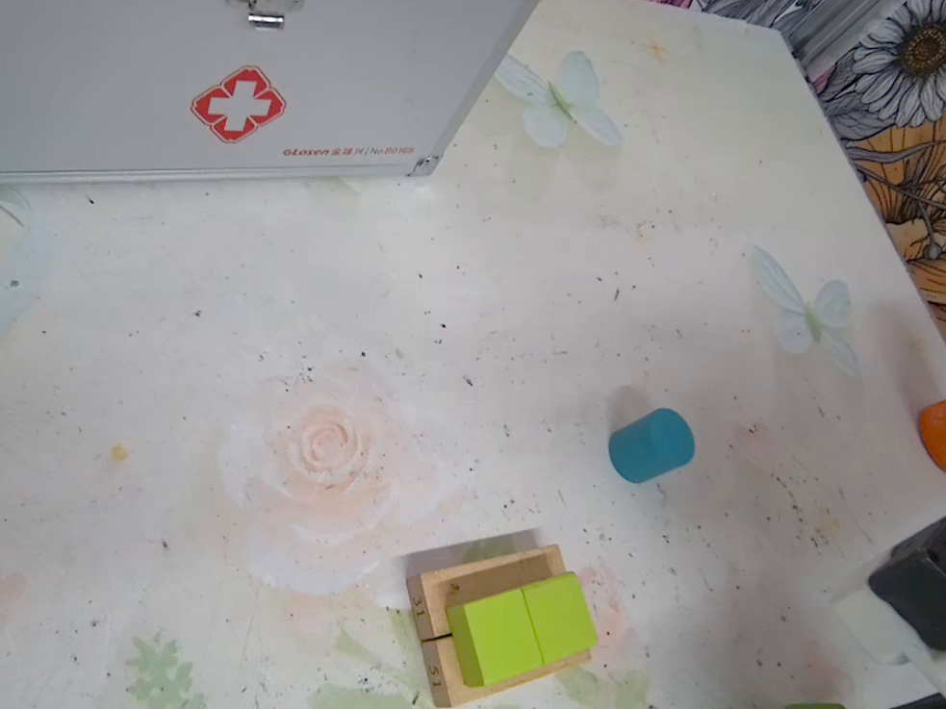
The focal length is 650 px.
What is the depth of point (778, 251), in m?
0.493
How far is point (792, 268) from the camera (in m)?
0.492
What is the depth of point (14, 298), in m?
0.261
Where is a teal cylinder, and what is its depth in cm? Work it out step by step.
Pixel: (651, 445)
Edges: (613, 466), (689, 428)
Span in pixels = √((689 - 613)² + (466 - 428)²) = 85 px
True span ≈ 4.2 cm
Distance = focal length × true span / span in pixels = 650 × 4.2 / 85 = 32.1 cm
